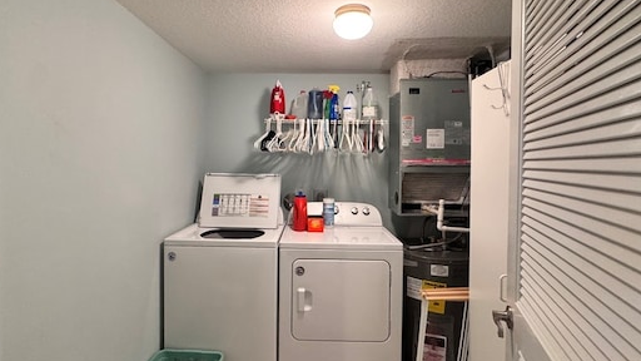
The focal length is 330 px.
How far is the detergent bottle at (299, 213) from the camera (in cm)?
246.1
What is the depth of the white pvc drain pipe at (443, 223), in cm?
215.8
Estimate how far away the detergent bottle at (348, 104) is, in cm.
260.0
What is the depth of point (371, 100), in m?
2.68
